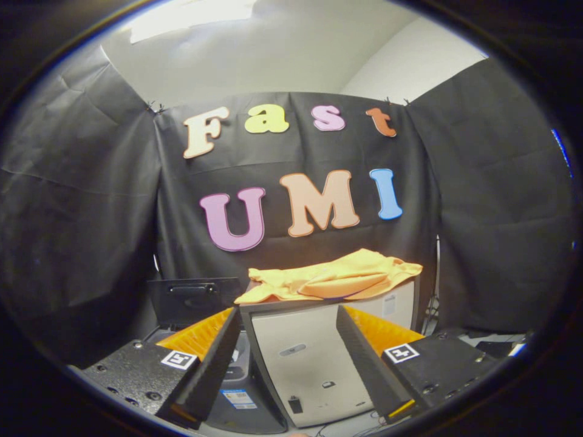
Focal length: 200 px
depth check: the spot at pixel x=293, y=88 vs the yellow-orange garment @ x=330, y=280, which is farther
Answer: The spot at pixel x=293, y=88.
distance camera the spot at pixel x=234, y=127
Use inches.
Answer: 36.0 inches.
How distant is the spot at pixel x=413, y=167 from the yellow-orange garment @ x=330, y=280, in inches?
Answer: 43.8 inches.
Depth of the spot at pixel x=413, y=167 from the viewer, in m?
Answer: 1.040 metres.
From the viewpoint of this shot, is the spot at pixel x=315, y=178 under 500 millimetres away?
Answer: No.
